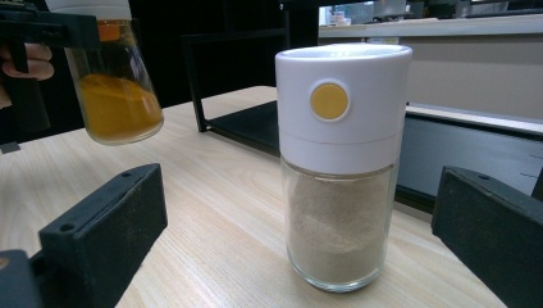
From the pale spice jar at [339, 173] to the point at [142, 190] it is 91 millimeters.
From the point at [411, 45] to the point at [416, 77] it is 176 millimeters.
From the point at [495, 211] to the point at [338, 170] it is 69 millimeters.
